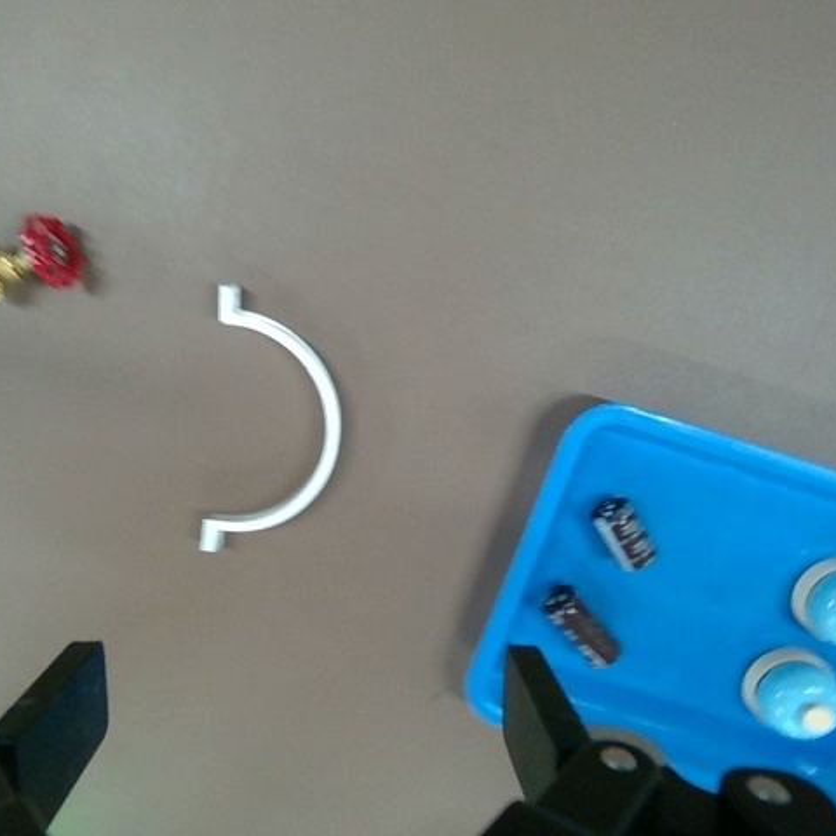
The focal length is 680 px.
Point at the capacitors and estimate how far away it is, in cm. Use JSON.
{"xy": [579, 627], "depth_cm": 49.6}
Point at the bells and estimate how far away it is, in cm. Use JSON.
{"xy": [798, 694], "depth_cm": 48.2}
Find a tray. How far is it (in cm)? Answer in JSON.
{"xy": [706, 573], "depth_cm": 50.9}
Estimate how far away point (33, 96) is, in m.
0.47
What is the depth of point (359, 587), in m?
0.53
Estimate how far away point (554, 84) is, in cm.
44.3
